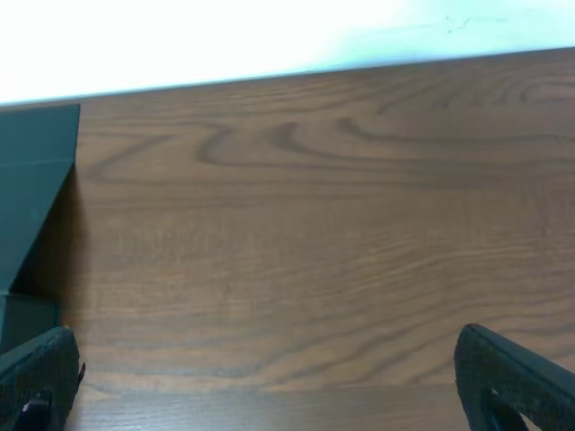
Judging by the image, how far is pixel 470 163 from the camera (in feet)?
1.436

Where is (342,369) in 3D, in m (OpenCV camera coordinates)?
(0.052, 0.150, 0.383)

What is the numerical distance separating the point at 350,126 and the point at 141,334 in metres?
0.324

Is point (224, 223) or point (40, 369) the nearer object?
point (40, 369)

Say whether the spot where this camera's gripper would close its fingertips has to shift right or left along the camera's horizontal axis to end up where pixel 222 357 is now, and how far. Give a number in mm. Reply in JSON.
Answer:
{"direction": "left", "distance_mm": 59}

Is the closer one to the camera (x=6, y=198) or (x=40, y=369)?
(x=40, y=369)

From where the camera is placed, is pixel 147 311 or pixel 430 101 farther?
pixel 430 101

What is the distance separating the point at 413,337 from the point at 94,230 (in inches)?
14.17

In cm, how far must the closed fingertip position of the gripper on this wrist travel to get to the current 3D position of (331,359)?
31.4

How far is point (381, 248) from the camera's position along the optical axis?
414 mm

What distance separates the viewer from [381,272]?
408 millimetres

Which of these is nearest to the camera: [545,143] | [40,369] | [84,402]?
[40,369]

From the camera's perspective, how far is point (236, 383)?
381 millimetres

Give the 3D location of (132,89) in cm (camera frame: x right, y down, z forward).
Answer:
(-19.7, -16.0, 47.7)

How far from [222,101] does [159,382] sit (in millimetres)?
323

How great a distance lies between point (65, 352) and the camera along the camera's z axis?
3.52 inches

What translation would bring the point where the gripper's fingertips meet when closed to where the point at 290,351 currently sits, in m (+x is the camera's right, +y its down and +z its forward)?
(0.009, 0.101, 0.294)

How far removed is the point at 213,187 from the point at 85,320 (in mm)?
199

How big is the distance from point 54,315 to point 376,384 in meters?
0.338

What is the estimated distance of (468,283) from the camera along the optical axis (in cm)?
40.3

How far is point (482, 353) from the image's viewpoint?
0.274ft

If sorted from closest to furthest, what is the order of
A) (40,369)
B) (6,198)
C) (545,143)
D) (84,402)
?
(40,369) → (84,402) → (6,198) → (545,143)

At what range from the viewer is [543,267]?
1.330 feet

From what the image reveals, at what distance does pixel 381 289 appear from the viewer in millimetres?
403

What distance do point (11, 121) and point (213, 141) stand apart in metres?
0.267

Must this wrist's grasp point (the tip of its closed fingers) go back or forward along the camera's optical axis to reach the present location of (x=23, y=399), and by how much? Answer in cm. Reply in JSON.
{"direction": "back", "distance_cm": 1.9}

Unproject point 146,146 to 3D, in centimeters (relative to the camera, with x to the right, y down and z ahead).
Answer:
(-16.9, -8.3, 45.4)
